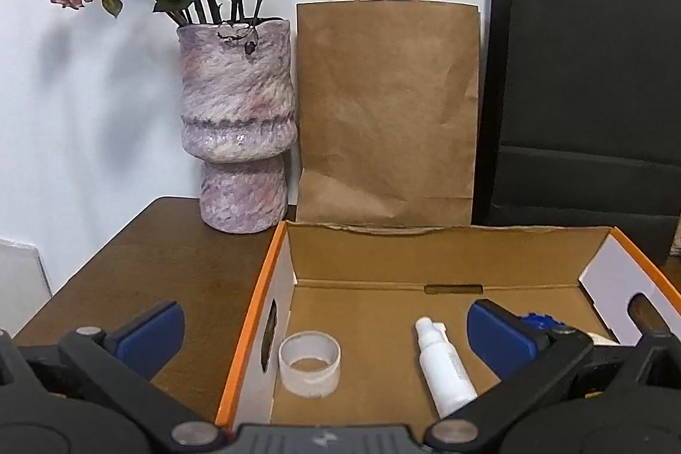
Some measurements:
After rotating the photo 90 degrees counterclockwise, is the white bottle located at column 449, row 386 higher or lower than the vase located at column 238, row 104?
A) higher B) lower
Answer: A)
If you spun the picture half a turn, which of the vase or the white bottle located at column 449, row 386 would sit lower in the frame?
A) the white bottle B) the vase
Answer: B)
Bucketing x into two bins where bin 0 is the right half, which does the vase fall in, column 0 or column 1?
A) column 0 B) column 1
Answer: B)
Would the white bottle located at column 449, row 386 take up less of the picture if it were relocated to the vase's position?
A) no B) yes
Answer: B)
